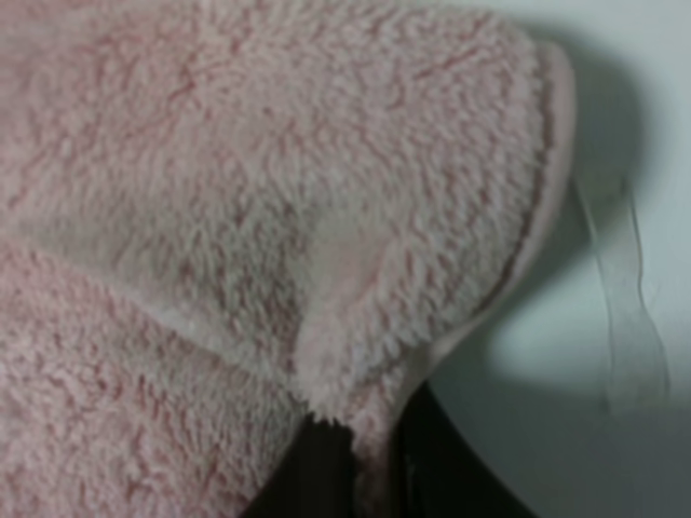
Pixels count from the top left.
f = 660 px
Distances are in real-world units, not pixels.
Input: How distant is point 553,365 from point 673,30? Answer in a sentence.
Output: The distance of point 673,30 from point 553,365 is about 0.055 m.
Input: Find the distance between point 623,438 and the camera. Answer in a sentence.
Output: The photo places point 623,438 at a depth of 0.112 m.
Input: Estimate how far from the lens point 673,30 is. Answer in a sentence.
Output: The distance from the camera to point 673,30 is 0.098 m.
Input: How far would I have to move to get from point 507,357 to point 434,387 in a straight line? Answer in a sentence.
Output: As the crow flies, point 507,357 to point 434,387 is 0.014 m.
Input: Where along the depth axis is point 672,442, counting from the camera? Answer in a sentence.
Output: The distance from the camera to point 672,442 comes out to 0.111 m.
Input: How far is point 507,357 from me, looking through this camera? Answer in a sentence.
Output: Point 507,357 has a depth from the camera of 0.113 m.
